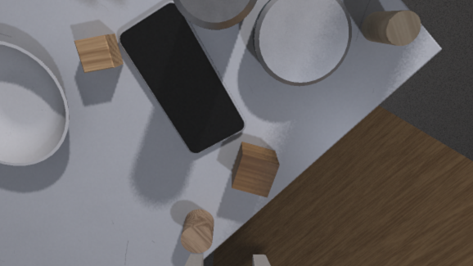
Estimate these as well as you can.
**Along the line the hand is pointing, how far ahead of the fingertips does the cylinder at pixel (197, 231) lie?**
About 19.7cm along the axis.

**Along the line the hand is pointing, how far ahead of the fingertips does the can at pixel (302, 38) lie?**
About 19.5cm along the axis.

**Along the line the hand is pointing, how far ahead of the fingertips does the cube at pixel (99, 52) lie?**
About 20.3cm along the axis.

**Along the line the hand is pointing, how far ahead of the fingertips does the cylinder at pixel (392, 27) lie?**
About 17.5cm along the axis.

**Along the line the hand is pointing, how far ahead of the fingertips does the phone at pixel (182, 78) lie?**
About 22.3cm along the axis.

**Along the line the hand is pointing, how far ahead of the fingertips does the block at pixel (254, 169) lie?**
About 19.3cm along the axis.

